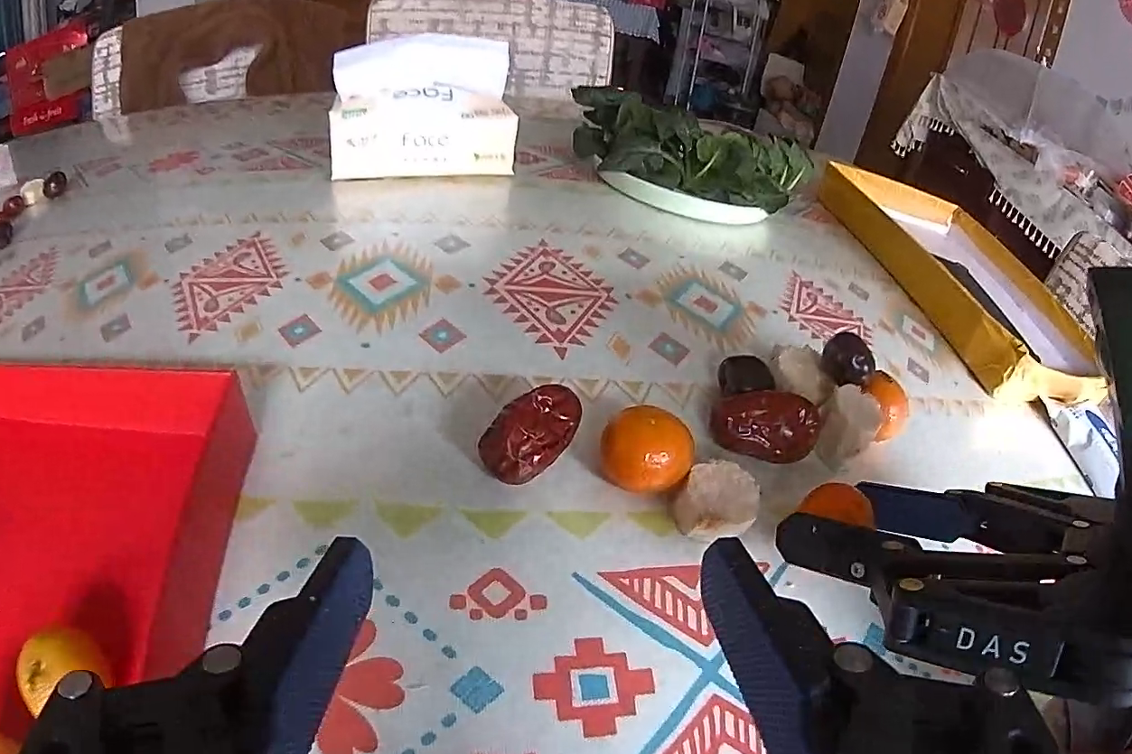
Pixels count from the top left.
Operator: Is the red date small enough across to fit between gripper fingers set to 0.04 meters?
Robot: Yes
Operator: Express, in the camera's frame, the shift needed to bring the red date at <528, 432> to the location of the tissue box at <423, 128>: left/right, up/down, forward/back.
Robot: 0.078 meters to the left; 0.204 meters up; 0.166 meters forward
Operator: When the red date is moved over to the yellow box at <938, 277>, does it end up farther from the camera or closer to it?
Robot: Farther
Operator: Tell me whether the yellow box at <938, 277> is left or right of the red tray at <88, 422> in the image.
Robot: Right
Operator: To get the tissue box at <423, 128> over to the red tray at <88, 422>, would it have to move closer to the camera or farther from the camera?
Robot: Closer
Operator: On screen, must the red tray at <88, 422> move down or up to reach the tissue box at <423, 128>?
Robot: Up
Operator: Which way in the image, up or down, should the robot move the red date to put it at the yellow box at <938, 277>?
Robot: Up
